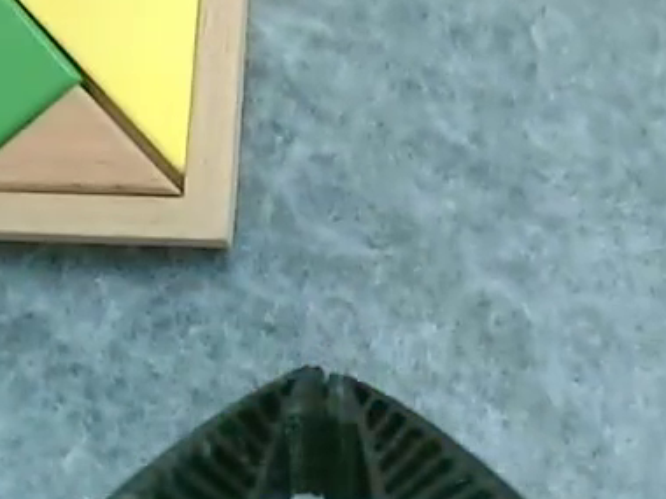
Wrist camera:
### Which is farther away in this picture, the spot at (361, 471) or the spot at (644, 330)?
The spot at (644, 330).

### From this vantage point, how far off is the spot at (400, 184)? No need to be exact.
19 centimetres.

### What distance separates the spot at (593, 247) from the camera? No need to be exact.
19 centimetres.

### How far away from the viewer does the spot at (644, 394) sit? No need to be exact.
18 centimetres.

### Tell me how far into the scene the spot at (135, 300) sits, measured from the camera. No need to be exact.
18 centimetres.

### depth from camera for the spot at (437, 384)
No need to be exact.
18 centimetres.

